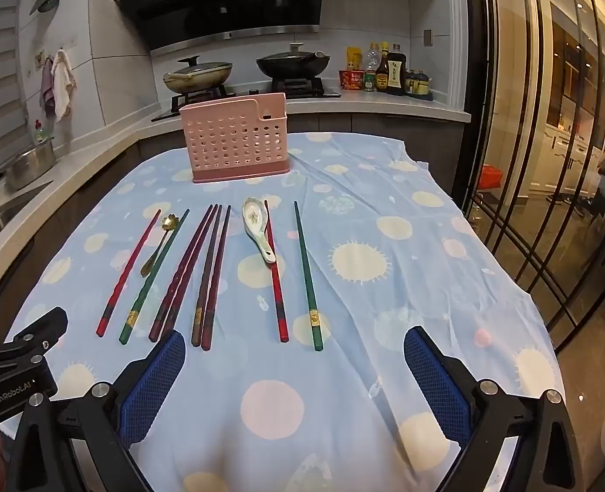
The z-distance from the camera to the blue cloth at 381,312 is 24 cm.
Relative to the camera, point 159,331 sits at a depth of 22 cm.
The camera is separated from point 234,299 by 26 cm.
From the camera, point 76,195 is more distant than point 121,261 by 21 cm.
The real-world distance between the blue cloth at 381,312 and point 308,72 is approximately 108 cm.
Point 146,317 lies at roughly 24 cm from the camera.
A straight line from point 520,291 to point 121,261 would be 51 cm long.
